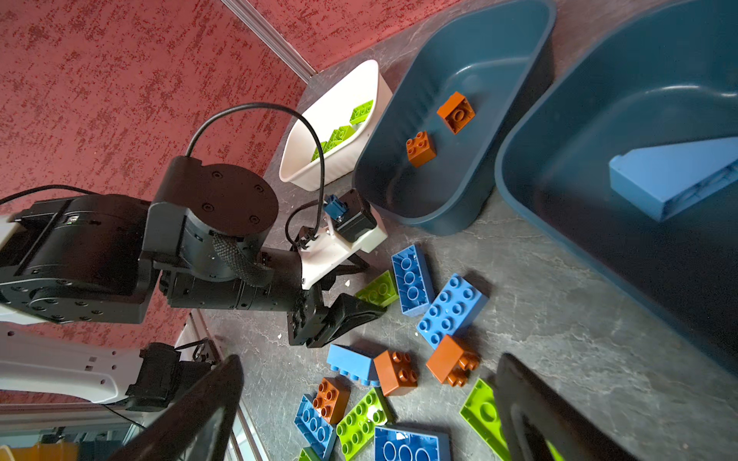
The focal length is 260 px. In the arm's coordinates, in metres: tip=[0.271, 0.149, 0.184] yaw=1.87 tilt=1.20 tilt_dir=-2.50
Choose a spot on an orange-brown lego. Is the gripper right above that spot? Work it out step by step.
Orange-brown lego: pixel (457, 112)
Going straight down, the gripper lands at: (504, 393)
Error right in the image ≈ 0.036 m, ignoring height (the point only appears left of the landing spot because of the viewpoint)
Error up in the image ≈ 0.276 m
Image right, in the arm's axes = (cos(yaw), sin(yaw)) = (cos(1.87), sin(1.87)) = (-0.295, 0.956)
Image up, in the arm's axes = (-sin(yaw), cos(yaw)) = (-0.956, -0.295)
Move = error right × image right + error up × image up = 0.036 × (-0.295, 0.956) + 0.276 × (-0.956, -0.295) = (-0.274, -0.047) m
New position = tip + move = (0.271, 0.149) + (-0.274, -0.047) = (-0.003, 0.102) m
Length of the move = √((-0.274)² + (-0.047)²) = 0.278 m
Lined up (within 0.02 m)? 0.278 ≥ 0.02, so no
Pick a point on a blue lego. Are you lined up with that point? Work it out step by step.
Blue lego: pixel (408, 261)
Going straight down, the gripper lands at: (504, 393)
Error right in the image ≈ -0.061 m
Error up in the image ≈ 0.120 m
Image right, in the arm's axes = (cos(yaw), sin(yaw)) = (cos(1.87), sin(1.87)) = (-0.295, 0.956)
Image up, in the arm's axes = (-sin(yaw), cos(yaw)) = (-0.956, -0.295)
Move = error right × image right + error up × image up = -0.061 × (-0.295, 0.956) + 0.120 × (-0.956, -0.295) = (-0.097, -0.094) m
New position = tip + move = (0.271, 0.149) + (-0.097, -0.094) = (0.174, 0.055) m
Length of the move = √((-0.097)² + (-0.094)²) = 0.135 m
Lined up (within 0.02 m)? 0.135 ≥ 0.02, so no
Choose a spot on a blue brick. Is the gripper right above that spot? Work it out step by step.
Blue brick: pixel (457, 306)
Going straight down, the gripper lands at: (504, 393)
Error right in the image ≈ -0.015 m
Error up in the image ≈ 0.062 m
Image right, in the arm's axes = (cos(yaw), sin(yaw)) = (cos(1.87), sin(1.87)) = (-0.295, 0.956)
Image up, in the arm's axes = (-sin(yaw), cos(yaw)) = (-0.956, -0.295)
Move = error right × image right + error up × image up = -0.015 × (-0.295, 0.956) + 0.062 × (-0.956, -0.295) = (-0.055, -0.033) m
New position = tip + move = (0.271, 0.149) + (-0.055, -0.033) = (0.216, 0.116) m
Length of the move = √((-0.055)² + (-0.033)²) = 0.064 m
Lined up (within 0.02 m)? 0.064 ≥ 0.02, so no
